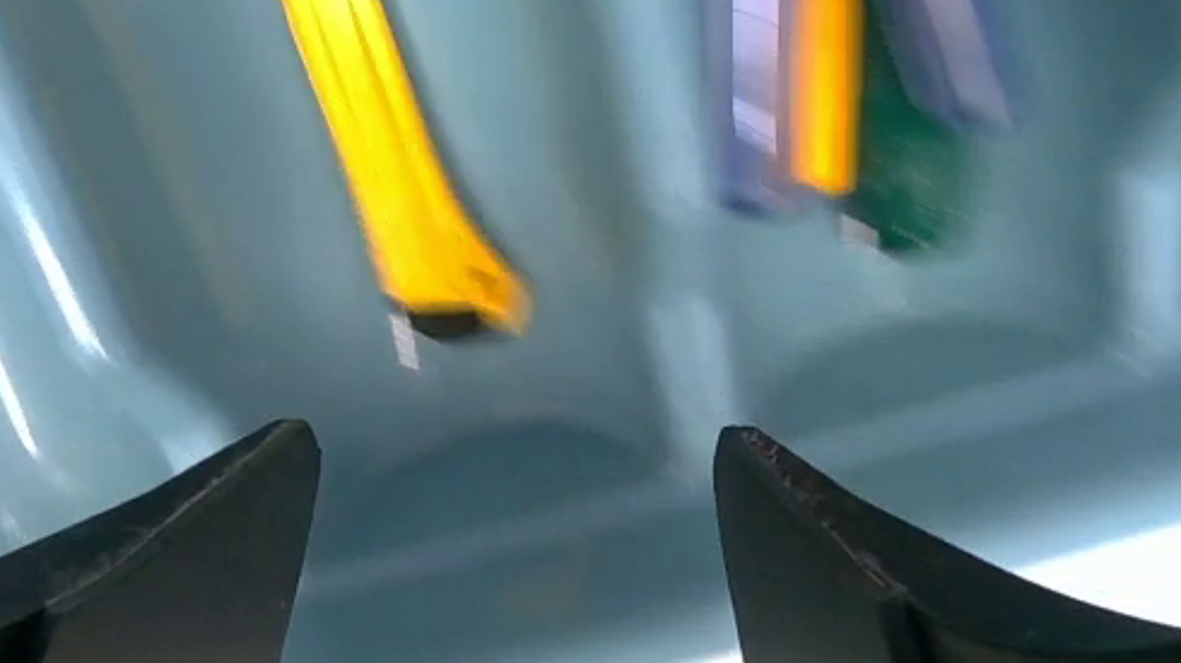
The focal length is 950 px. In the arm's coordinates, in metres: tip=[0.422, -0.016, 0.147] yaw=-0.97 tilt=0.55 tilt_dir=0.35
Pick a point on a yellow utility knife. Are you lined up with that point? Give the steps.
Yellow utility knife: at (444, 273)
Going straight down, the gripper lands at: (471, 271)
Error right in the image: about -0.007 m
Error up in the image: about 0.000 m
Image right, in the arm's axes = (cos(yaw), sin(yaw)) = (cos(-0.97), sin(-0.97)) = (0.565, -0.825)
Image up, in the arm's axes = (-sin(yaw), cos(yaw)) = (0.825, 0.565)
Move = error right * image right + error up * image up = -0.007 * (0.565, -0.825) + 0.000 * (0.825, 0.565) = (-0.004, 0.006) m
New position = tip + move = (0.422, -0.016) + (-0.004, 0.006) = (0.418, -0.010) m
Length of the move = sqrt((-0.004)^2 + 0.006^2) = 0.007 m
Lined up (within 0.02 m)? 0.007 < 0.02, so yes
